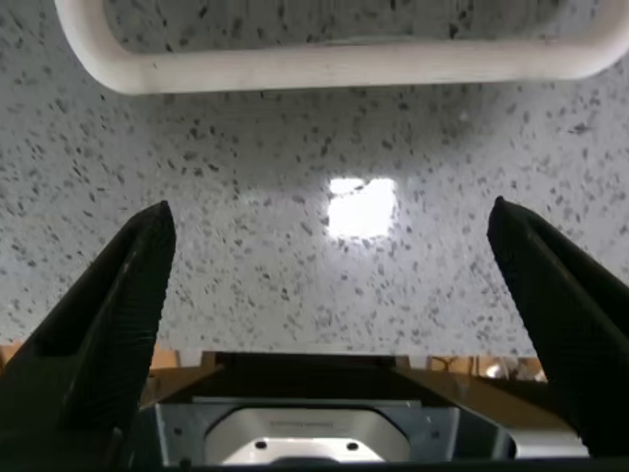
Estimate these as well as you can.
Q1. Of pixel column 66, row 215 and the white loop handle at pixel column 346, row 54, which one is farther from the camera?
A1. Pixel column 66, row 215.

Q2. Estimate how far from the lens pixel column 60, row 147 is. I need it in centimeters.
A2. 15.2 cm.

